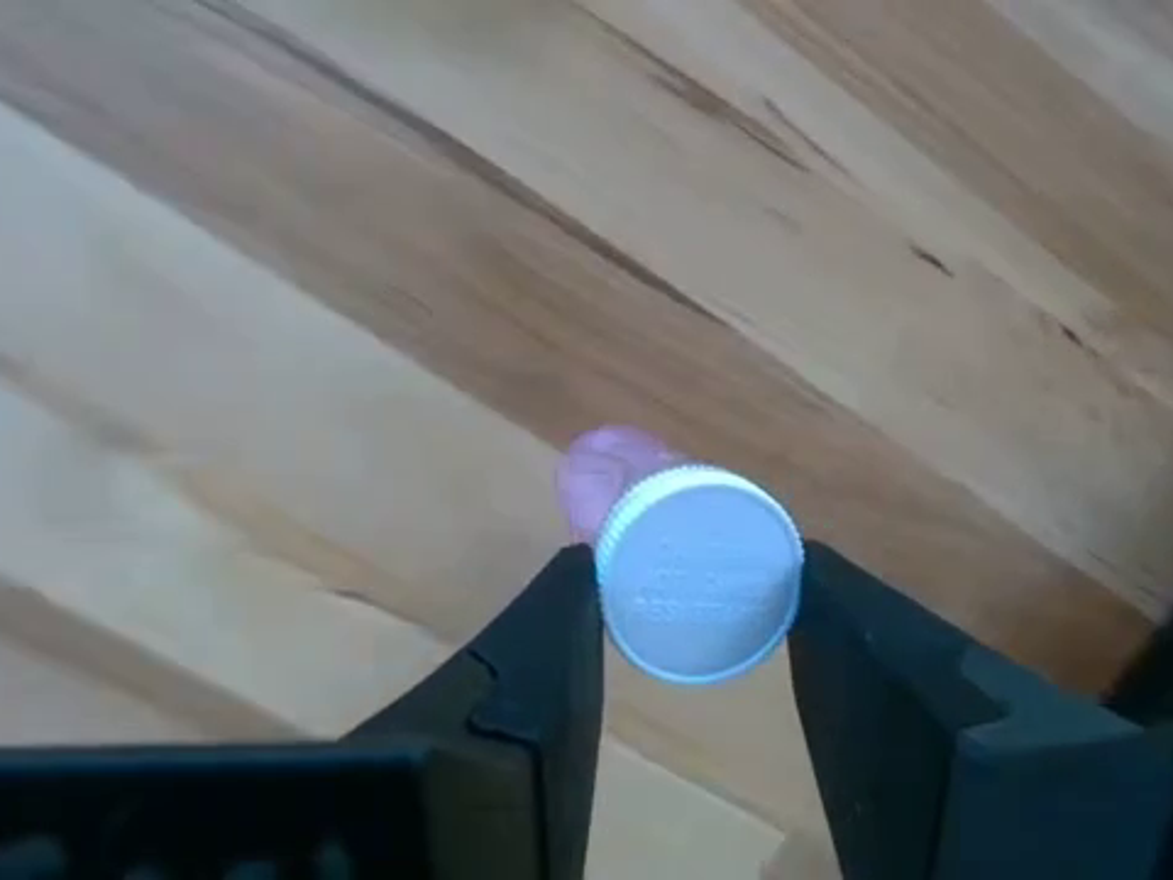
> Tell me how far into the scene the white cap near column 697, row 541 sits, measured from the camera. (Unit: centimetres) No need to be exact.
The range from the camera to the white cap near column 697, row 541 is 10 cm.
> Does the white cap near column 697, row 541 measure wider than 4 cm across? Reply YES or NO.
NO
